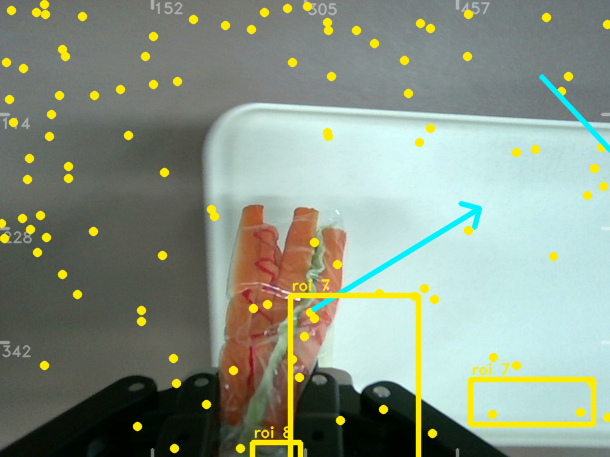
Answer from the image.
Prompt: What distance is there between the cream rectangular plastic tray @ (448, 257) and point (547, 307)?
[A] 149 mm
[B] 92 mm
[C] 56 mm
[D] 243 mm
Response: [B]

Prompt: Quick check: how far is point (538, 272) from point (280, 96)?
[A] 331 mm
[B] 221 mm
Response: [B]

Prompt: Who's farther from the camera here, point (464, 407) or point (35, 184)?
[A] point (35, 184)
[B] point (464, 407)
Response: [B]

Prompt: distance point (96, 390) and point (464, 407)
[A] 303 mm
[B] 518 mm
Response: [A]

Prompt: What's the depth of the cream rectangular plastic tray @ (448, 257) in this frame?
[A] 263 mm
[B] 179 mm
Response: [A]

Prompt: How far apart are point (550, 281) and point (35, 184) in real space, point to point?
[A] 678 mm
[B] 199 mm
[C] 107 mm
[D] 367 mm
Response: [D]

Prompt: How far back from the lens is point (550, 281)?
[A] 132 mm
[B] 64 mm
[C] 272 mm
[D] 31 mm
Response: [C]

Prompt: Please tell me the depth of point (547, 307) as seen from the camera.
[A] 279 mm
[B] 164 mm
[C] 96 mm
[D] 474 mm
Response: [A]

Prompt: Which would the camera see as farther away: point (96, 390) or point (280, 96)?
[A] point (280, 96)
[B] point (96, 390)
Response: [B]

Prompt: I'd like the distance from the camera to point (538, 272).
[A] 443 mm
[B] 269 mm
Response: [B]

